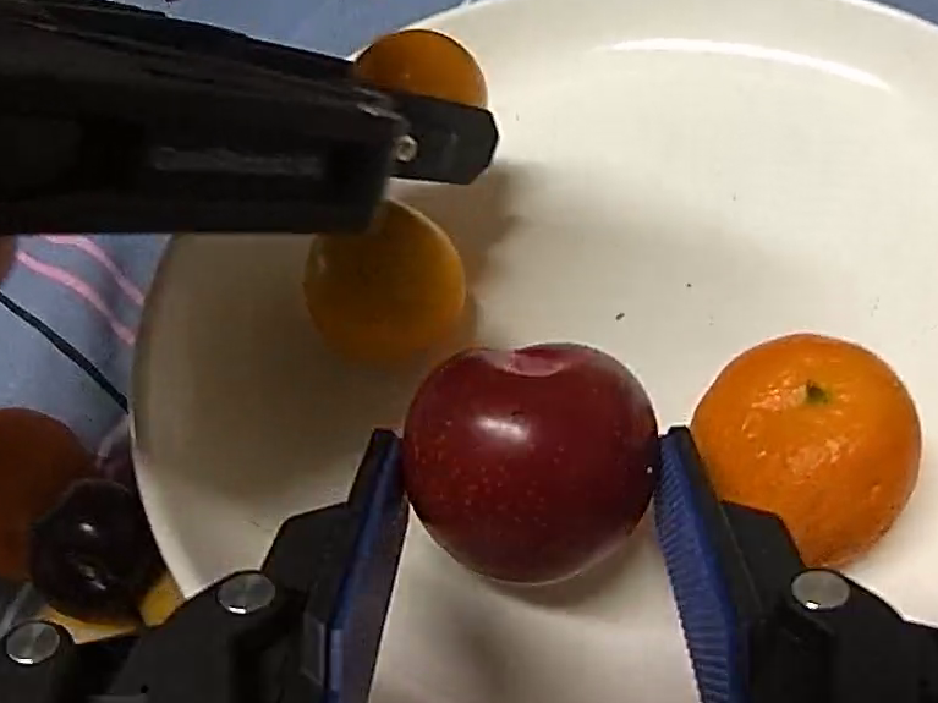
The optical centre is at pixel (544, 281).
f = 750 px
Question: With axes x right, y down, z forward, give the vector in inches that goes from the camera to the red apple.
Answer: (0.0, 1.1, 4.2)

